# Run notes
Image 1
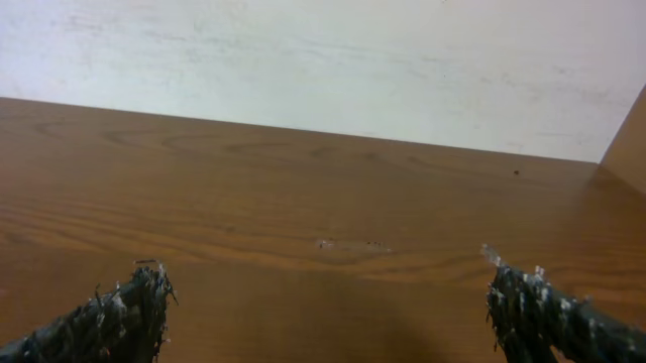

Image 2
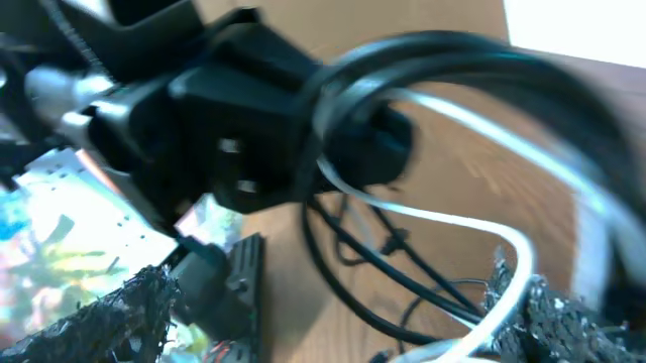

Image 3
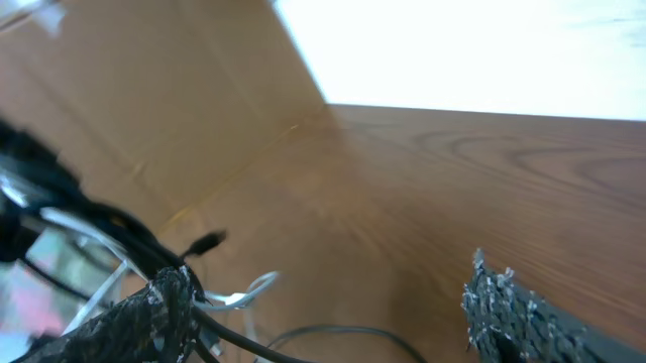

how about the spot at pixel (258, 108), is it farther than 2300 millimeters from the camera No
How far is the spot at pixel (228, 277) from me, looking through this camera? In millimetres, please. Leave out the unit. 611
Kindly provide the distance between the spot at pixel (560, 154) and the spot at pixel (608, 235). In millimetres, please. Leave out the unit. 149
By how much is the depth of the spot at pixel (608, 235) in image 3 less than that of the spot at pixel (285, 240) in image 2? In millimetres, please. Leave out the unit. 279
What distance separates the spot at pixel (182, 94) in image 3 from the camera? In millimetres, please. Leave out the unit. 911
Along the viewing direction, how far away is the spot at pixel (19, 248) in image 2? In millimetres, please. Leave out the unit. 1019
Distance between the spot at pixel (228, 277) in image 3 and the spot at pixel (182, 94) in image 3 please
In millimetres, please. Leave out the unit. 560
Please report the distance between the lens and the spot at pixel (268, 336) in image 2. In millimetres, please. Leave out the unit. 448
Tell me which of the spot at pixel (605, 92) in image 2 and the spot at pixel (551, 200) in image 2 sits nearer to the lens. spot at pixel (551, 200) in image 2
